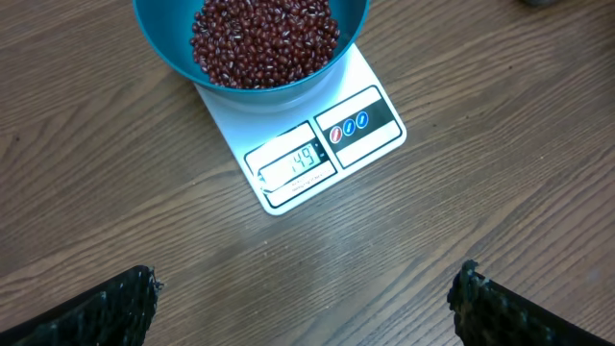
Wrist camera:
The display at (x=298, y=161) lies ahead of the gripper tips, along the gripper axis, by 0.191 m.
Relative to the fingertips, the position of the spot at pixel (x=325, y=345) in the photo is lower.
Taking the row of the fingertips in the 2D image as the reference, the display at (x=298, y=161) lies above it.
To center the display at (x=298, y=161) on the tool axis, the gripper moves 0.009 m left and 0.044 m down.
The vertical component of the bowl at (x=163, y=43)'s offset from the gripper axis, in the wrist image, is 0.058 m up.
